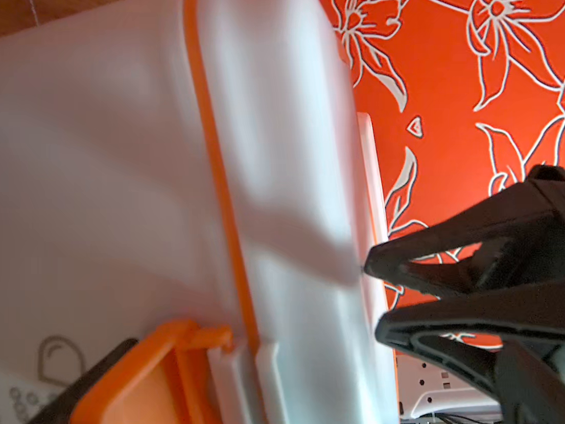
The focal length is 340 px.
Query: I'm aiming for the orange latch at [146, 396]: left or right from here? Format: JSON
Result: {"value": "left"}
